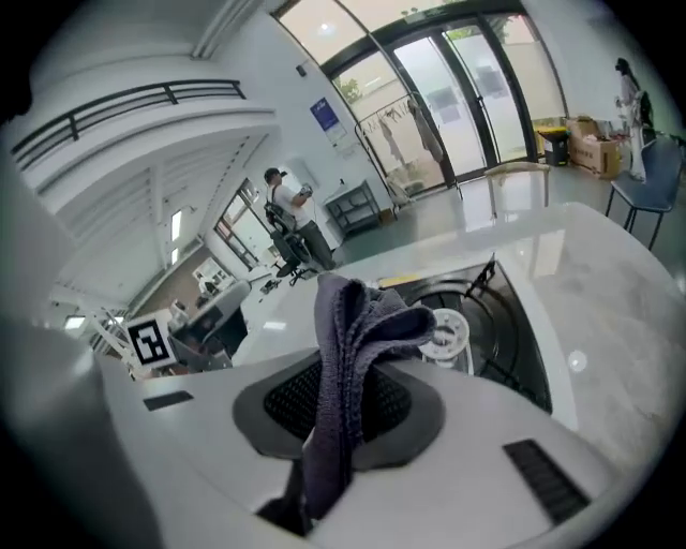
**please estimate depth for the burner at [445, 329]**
Its depth is about 184 millimetres.

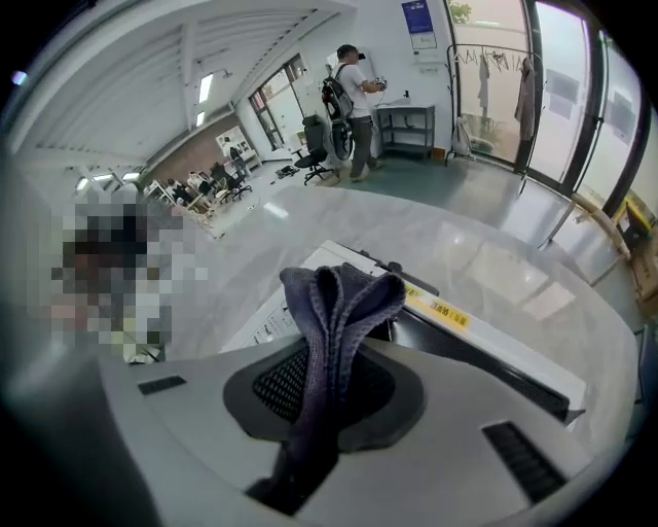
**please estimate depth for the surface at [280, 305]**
Its depth is about 153 millimetres.

